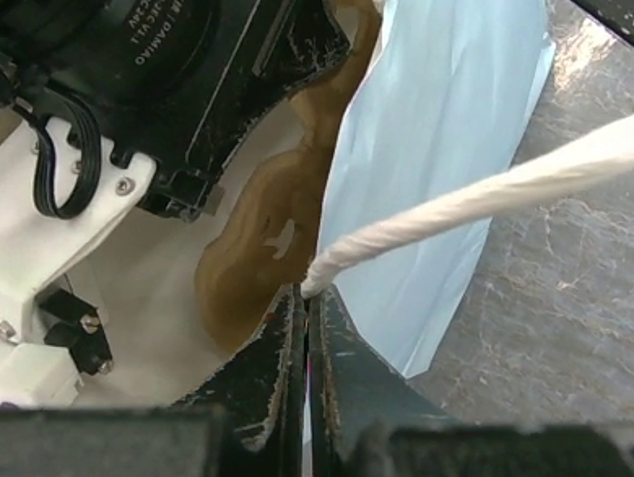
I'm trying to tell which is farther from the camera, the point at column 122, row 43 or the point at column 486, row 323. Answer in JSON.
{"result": "point at column 486, row 323"}
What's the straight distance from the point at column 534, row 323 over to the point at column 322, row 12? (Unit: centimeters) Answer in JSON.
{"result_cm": 22.5}
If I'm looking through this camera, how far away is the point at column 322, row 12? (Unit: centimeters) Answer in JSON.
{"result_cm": 24.8}
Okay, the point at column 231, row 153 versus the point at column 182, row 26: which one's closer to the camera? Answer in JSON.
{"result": "point at column 182, row 26"}
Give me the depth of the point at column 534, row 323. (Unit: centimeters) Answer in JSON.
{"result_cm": 37.4}
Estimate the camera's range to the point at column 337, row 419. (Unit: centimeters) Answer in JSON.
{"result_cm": 7.5}
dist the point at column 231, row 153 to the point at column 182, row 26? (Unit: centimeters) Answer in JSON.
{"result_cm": 5.0}
